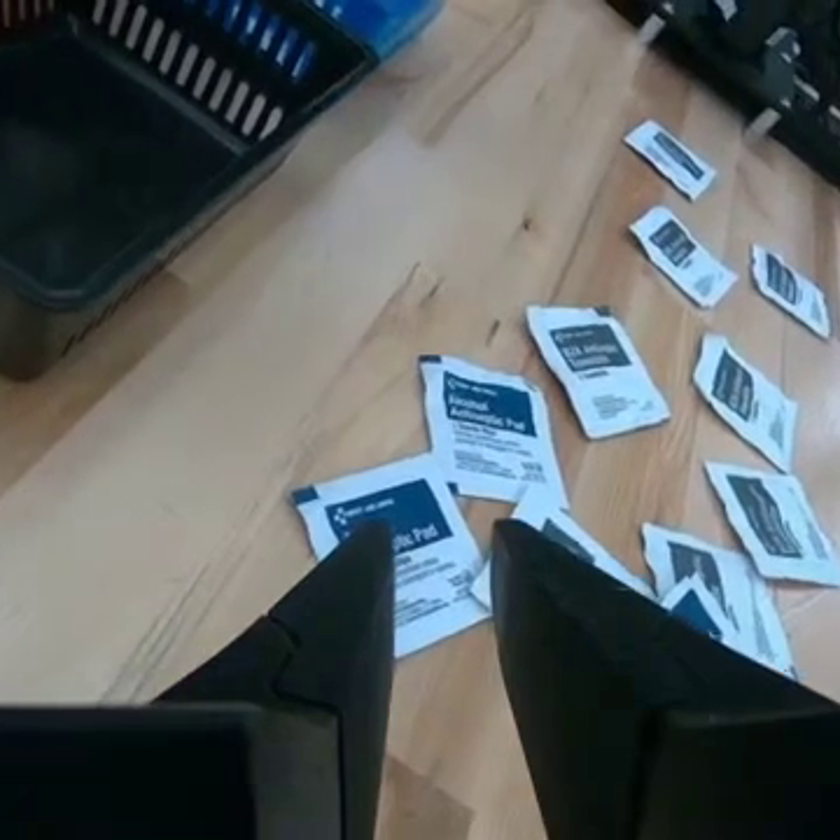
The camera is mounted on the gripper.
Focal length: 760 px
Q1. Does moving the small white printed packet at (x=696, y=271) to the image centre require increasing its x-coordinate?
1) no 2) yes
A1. 1) no

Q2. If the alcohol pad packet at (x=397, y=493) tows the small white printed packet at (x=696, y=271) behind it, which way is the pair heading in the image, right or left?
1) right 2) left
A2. 2) left

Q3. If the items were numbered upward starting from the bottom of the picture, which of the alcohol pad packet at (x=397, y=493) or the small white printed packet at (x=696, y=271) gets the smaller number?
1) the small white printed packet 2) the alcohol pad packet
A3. 2) the alcohol pad packet

